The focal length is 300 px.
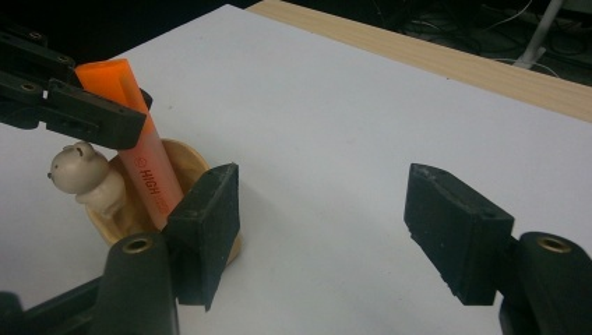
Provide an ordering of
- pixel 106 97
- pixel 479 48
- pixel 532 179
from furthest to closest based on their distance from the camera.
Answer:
pixel 479 48 > pixel 532 179 > pixel 106 97

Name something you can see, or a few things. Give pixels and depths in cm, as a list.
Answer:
- highlighter [143,158]: 17.4 cm
- bear [87,179]: 15.4 cm
- cup [183,162]: 19.4 cm

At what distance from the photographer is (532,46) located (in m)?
1.264

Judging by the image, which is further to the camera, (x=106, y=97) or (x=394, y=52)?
(x=394, y=52)

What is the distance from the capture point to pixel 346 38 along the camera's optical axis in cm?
44.5

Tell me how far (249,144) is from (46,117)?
6.73 inches

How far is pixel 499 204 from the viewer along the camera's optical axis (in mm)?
222

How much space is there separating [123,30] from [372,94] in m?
0.436

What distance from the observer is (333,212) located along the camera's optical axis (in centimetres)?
23.2

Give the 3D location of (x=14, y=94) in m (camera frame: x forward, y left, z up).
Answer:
(0.124, 0.116, 0.030)

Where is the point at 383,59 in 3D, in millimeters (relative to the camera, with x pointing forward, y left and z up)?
(366, -106, 130)

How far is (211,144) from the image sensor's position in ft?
0.979

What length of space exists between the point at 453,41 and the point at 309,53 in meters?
1.438

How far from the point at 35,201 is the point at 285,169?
0.228m

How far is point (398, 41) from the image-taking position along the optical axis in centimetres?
42.9

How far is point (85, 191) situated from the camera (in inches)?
6.21

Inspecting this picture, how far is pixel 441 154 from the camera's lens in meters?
0.259

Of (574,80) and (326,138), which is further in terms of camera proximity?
(574,80)
